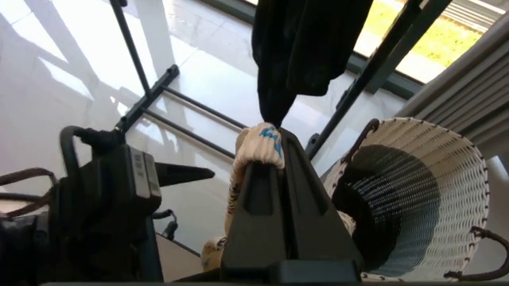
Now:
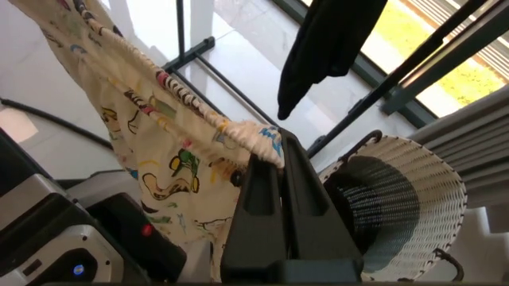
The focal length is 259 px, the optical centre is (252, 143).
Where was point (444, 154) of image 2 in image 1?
[442, 117]
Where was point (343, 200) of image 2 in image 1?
[354, 193]
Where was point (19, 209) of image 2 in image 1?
out of view
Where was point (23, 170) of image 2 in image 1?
out of view
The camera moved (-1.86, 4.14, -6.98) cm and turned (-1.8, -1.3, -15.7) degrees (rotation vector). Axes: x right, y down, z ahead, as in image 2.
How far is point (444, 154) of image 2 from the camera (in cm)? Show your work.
In image 1: (442, 117)
Lens distortion: small
Corrected for the turn = (442, 117) rotated by (1.8, 1.3, 15.7) degrees = (452, 163)
Disparity in y = 163 - 154 = 9 px, too small to triangulate
Depth: about 122.5 cm
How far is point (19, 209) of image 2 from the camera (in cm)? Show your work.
In image 1: out of view, so can't triangulate
Depth: about 44.5 cm
